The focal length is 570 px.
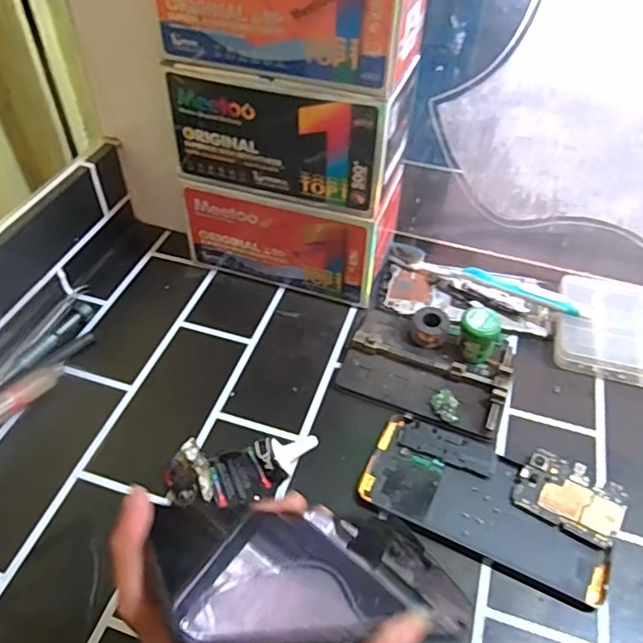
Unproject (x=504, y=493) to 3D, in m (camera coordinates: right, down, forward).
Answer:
(0.126, 0.118, 0.396)

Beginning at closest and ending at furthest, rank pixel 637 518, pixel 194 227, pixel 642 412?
pixel 637 518
pixel 642 412
pixel 194 227

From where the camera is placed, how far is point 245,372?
1.527 ft

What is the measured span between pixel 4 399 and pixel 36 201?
0.535 ft

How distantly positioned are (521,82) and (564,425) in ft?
0.87

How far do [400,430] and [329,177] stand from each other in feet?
0.65

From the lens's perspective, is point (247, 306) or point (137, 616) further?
point (247, 306)

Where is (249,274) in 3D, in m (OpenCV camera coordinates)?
(-0.068, -0.045, 0.535)

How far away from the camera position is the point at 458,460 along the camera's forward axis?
41.0 cm

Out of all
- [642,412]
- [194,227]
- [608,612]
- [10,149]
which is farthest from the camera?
[10,149]

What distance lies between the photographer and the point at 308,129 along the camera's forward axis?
16.03 inches

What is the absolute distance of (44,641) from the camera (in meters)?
0.33

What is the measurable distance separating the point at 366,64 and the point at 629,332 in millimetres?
320

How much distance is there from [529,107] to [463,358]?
0.676ft

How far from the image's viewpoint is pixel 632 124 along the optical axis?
1.431 feet

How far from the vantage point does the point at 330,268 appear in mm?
494

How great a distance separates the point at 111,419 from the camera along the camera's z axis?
0.43 metres

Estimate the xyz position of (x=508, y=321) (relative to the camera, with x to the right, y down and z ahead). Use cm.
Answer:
(16.5, 0.0, 50.5)

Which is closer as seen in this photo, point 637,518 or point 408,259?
point 637,518

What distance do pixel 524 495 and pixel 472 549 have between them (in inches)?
2.09

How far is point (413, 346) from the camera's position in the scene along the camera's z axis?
0.48 meters

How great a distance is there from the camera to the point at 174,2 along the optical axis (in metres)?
0.38

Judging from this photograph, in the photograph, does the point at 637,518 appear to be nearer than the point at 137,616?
No
